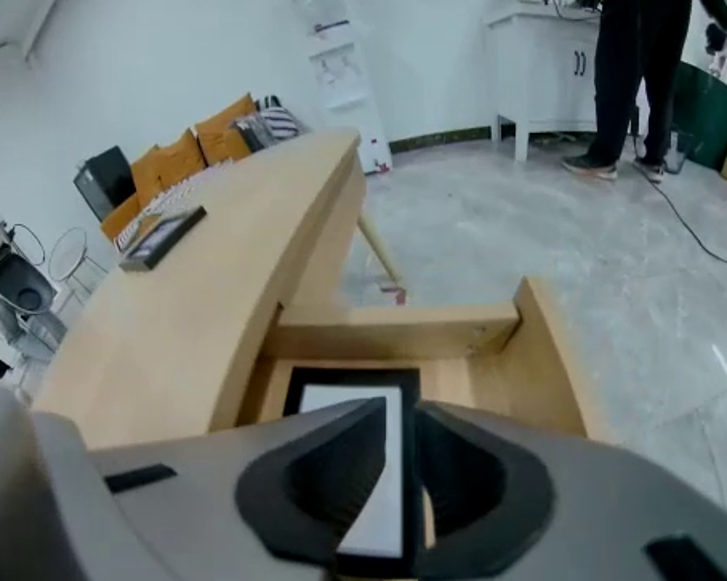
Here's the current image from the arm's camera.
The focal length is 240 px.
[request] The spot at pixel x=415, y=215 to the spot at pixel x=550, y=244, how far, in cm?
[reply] That's roughly 54.1 cm.
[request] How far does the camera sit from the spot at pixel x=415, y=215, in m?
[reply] Roughly 0.974 m from the viewpoint.
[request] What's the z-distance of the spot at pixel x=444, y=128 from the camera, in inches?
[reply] Roughly 55.3 in.
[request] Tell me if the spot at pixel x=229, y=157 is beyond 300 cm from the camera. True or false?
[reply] False.
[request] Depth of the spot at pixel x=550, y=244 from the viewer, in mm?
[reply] 641 mm or so.
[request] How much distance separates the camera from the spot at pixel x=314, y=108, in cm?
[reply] Approximately 140.3 cm.
